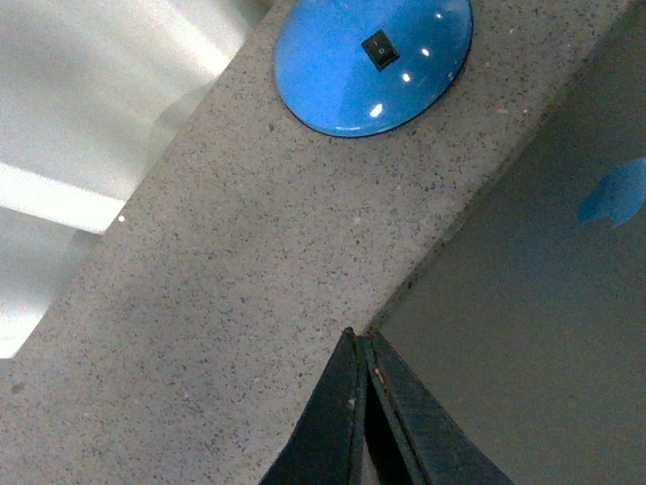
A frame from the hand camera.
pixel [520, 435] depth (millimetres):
225
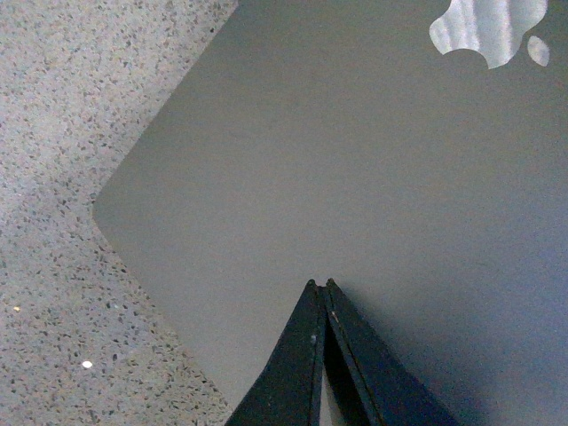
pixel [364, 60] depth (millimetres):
115
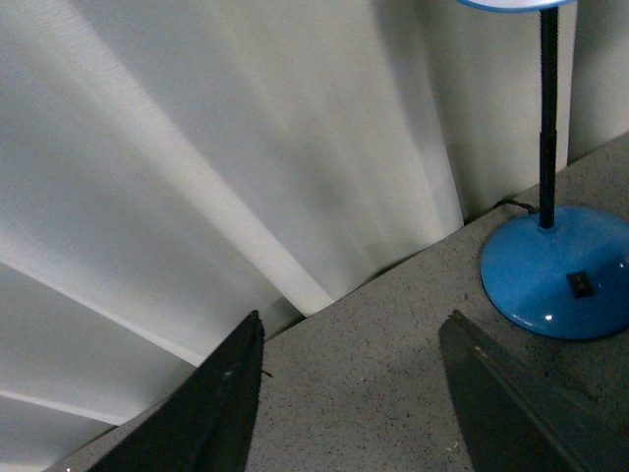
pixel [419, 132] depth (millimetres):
335
